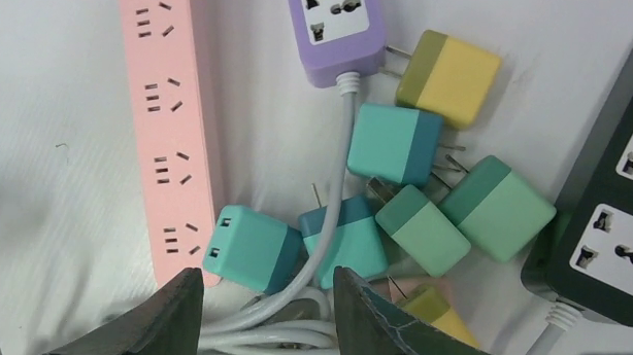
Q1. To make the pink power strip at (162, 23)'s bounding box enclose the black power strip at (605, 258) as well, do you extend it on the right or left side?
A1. right

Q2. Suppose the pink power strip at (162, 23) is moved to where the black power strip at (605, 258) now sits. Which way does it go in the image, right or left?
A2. right

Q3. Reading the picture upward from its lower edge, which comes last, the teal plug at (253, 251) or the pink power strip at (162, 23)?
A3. the pink power strip

